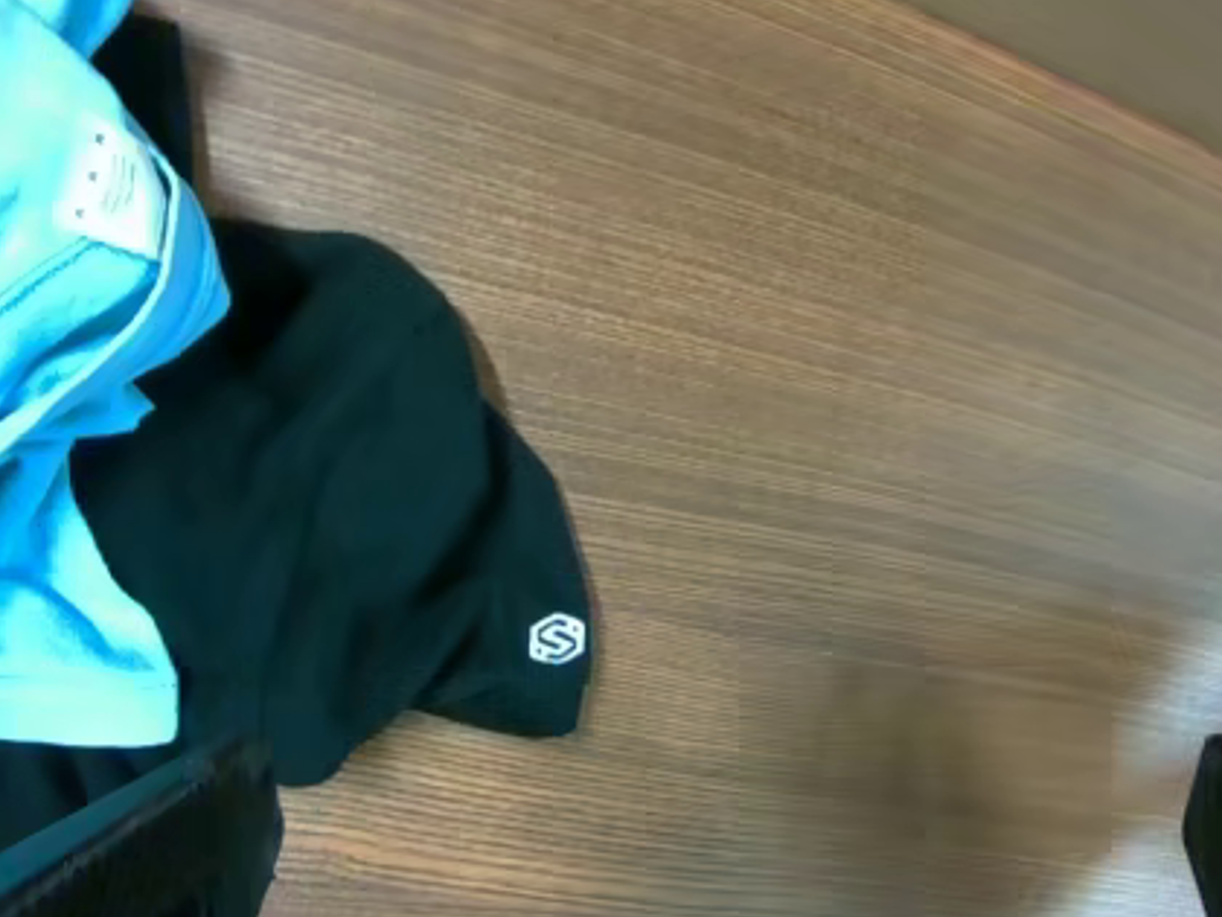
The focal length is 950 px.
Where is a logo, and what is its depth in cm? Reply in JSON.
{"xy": [560, 630], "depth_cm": 31.2}
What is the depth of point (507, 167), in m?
0.35
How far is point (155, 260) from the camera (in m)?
0.23
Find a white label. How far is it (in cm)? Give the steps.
Position in the image: (109, 208)
Endpoints: (103, 243), (139, 141)
Apparent size = sqrt((139 - 103)^2 + (243 - 141)^2) = 108 px
Physical size ≈ 2.6 cm
Depth = focal length * physical size / apparent size = 950 * 2.6 / 108 = 22.9 cm
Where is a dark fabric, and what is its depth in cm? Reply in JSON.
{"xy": [321, 505], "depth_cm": 27.6}
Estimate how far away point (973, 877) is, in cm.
37.4
